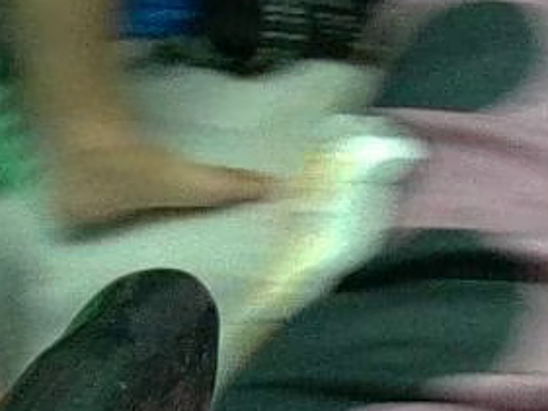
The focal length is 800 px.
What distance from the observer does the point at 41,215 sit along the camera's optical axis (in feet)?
3.198

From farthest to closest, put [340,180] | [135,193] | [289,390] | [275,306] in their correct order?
[135,193] → [340,180] → [275,306] → [289,390]

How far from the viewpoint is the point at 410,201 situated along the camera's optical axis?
0.821ft

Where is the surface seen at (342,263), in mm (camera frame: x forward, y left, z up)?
(240, -21, -18)

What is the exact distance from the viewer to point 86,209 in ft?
2.946

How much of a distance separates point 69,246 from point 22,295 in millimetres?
76

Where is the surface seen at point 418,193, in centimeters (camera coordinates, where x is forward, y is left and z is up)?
(25.2, -4.6, 0.4)

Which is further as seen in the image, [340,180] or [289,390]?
[340,180]

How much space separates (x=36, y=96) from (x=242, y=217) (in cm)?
24.5

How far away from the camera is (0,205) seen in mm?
994

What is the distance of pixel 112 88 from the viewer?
896 millimetres

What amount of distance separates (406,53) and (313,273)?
0.131 m

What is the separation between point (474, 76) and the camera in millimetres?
300

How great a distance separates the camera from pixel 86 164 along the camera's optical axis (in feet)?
2.911

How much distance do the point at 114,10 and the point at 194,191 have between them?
0.673 ft

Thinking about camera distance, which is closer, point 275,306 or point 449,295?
point 449,295

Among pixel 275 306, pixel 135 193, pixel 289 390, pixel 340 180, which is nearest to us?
pixel 289 390

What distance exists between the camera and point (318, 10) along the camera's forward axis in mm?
1084

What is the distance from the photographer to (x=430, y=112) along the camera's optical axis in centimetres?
29.0

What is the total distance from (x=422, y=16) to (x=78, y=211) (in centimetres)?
60.4

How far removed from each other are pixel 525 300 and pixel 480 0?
0.641ft

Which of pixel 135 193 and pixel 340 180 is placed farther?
pixel 135 193

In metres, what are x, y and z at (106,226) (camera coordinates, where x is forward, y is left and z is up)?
(0.945, 0.184, -0.026)
